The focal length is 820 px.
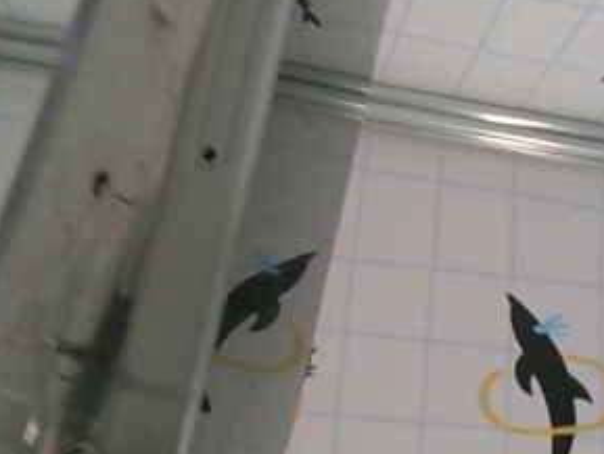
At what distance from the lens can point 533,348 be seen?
73.5cm

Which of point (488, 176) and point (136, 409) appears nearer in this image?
point (136, 409)

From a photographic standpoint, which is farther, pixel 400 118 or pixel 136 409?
pixel 400 118

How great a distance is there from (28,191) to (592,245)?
30.60 inches

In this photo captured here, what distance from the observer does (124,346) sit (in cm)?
7.4

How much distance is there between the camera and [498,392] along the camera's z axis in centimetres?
71.5

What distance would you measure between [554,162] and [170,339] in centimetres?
79.0

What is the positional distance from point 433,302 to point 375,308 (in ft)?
0.181

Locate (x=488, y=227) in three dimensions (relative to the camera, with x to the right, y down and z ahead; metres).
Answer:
(0.177, 0.001, 0.777)

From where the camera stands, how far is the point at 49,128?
71 mm

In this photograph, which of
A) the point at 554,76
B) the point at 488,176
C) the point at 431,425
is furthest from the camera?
the point at 488,176

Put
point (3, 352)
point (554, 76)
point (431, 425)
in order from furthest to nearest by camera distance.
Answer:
point (554, 76) > point (431, 425) > point (3, 352)

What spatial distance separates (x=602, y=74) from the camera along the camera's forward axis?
738mm

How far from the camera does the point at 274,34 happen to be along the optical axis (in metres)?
0.075

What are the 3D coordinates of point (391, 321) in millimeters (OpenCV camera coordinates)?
(81, 85, 729)

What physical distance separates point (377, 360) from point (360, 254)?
100 mm

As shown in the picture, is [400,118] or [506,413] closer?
[506,413]

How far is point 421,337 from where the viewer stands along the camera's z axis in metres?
0.726

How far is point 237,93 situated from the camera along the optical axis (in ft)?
0.244

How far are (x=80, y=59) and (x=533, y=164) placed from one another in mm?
781

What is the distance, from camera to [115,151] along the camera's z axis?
72 mm

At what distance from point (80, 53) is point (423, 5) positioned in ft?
2.129

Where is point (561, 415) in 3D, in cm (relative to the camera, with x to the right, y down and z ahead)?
(23.4, 16.9, 71.4)
